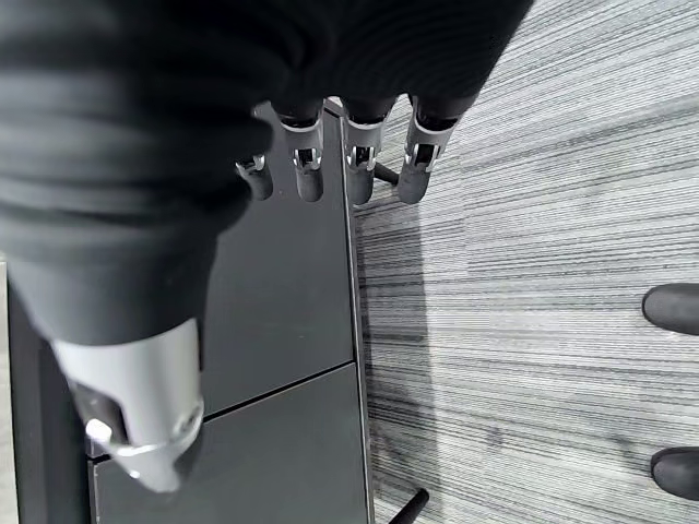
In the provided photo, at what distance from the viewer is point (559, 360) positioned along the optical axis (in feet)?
1.788

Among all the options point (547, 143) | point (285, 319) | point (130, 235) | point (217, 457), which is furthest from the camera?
point (547, 143)

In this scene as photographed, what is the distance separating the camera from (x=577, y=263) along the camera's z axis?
0.531m

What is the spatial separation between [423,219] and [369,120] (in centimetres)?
57.7

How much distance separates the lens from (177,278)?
7.7cm

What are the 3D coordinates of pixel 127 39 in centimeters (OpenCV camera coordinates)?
(-2.8, -3.3, 4.7)

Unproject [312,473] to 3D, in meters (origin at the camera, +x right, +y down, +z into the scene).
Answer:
(-0.027, 0.252, 0.448)

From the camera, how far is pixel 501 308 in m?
0.597

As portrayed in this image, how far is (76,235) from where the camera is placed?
0.060 m

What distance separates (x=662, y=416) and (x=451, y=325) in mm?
310

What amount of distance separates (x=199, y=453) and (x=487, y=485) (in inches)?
20.72

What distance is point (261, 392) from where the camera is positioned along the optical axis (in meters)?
0.396

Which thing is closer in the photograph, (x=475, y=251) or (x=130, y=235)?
(x=130, y=235)

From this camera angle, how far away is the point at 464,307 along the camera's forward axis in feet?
2.084

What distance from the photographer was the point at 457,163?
25.29 inches

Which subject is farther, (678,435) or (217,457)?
(678,435)

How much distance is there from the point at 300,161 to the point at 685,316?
0.553m

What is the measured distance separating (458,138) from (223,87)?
672 millimetres

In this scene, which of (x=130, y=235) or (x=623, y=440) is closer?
(x=130, y=235)

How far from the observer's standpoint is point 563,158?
0.543 m

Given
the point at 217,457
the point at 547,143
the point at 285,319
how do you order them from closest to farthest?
the point at 217,457, the point at 285,319, the point at 547,143

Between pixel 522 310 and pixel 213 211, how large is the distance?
2.007 ft

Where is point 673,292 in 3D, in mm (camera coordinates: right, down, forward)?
(452, 17, 454)
